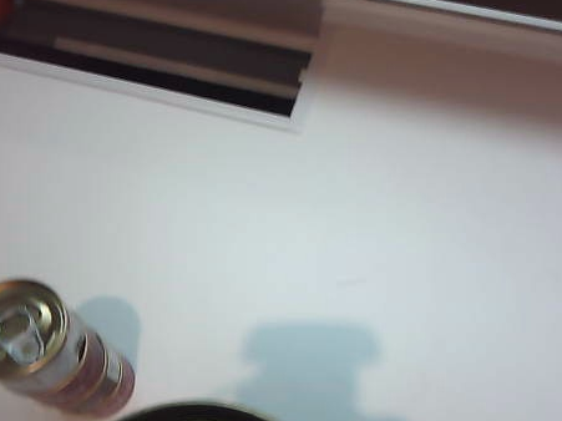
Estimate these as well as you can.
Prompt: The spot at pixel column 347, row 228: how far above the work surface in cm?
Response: 0.0 centimeters

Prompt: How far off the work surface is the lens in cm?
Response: 41.0 centimeters

